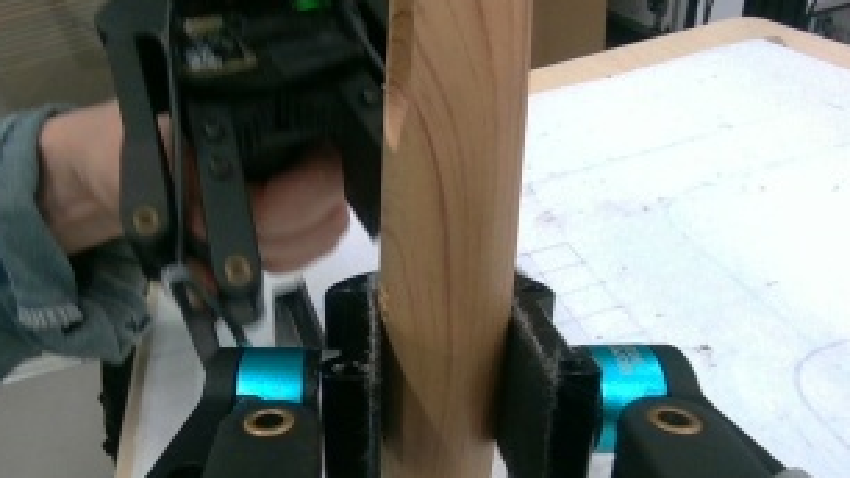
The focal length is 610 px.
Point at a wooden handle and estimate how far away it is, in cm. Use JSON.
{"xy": [456, 101], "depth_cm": 7.4}
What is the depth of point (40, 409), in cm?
129.0
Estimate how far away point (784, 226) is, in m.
0.311
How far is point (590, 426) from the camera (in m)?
0.076
